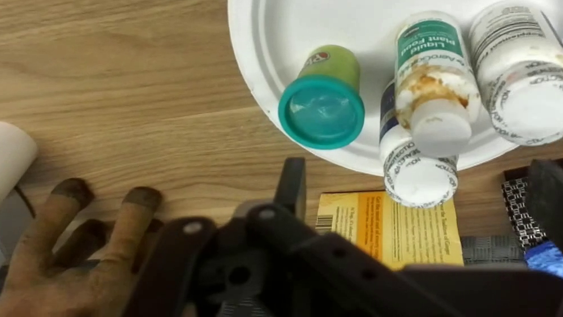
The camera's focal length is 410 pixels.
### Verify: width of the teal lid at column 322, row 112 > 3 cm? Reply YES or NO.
YES.

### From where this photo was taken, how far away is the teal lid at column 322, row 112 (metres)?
0.244

